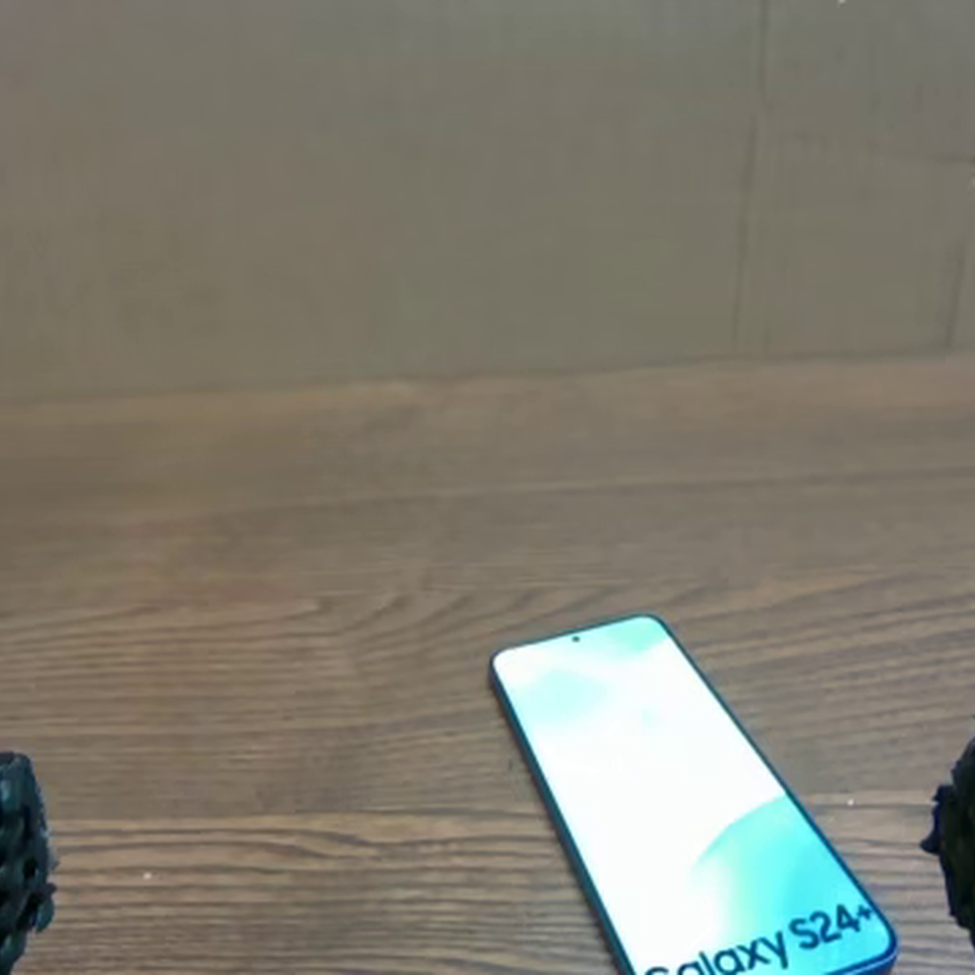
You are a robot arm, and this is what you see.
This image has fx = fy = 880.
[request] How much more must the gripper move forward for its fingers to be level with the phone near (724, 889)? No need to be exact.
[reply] 11 cm from the fingertips.
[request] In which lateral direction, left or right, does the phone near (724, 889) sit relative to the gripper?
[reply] My answer: right.
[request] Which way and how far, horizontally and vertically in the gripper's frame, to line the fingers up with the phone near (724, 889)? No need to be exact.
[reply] Move the gripper 7 cm right and 15 cm down.
